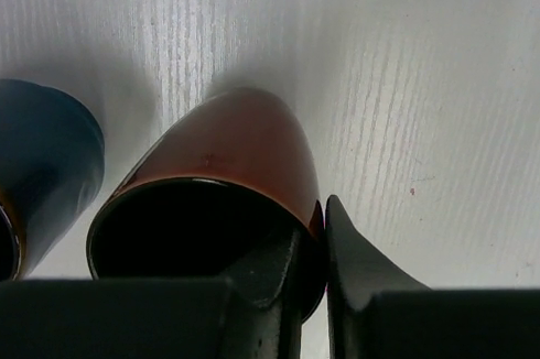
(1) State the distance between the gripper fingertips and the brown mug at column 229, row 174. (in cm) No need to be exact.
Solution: 4
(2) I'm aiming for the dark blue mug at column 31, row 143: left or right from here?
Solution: left
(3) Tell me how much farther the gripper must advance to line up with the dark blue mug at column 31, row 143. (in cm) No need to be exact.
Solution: 1
